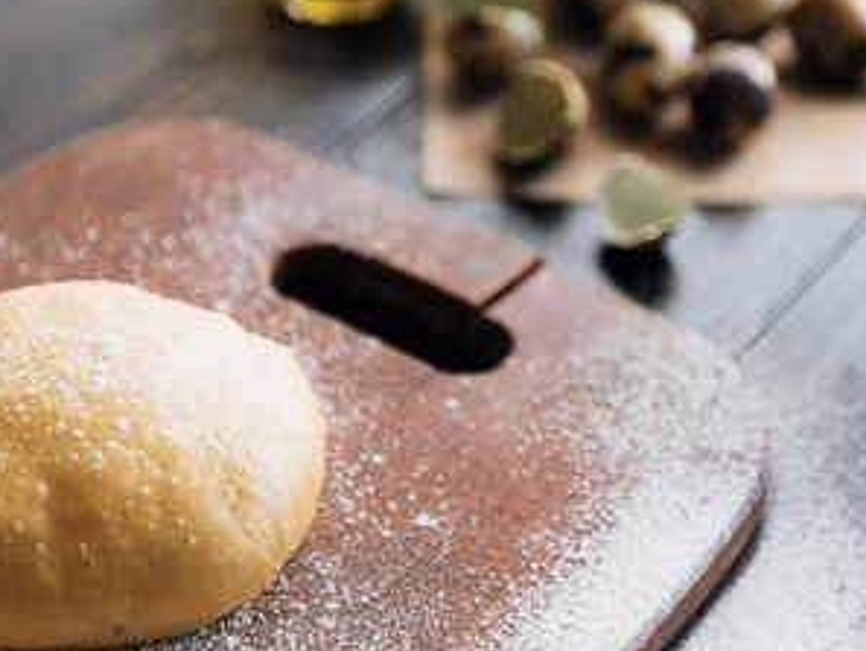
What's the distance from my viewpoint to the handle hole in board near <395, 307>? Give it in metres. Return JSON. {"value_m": 0.918}
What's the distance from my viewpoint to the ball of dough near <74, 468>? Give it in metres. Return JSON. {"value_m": 0.793}
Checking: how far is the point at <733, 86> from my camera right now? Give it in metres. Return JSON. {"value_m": 0.985}
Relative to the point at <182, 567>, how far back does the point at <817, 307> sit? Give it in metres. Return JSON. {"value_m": 0.148}
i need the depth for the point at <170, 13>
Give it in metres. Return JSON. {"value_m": 1.036}
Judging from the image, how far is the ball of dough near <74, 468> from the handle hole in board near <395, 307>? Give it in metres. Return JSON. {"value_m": 0.153}
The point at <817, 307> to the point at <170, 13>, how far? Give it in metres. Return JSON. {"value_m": 0.256}
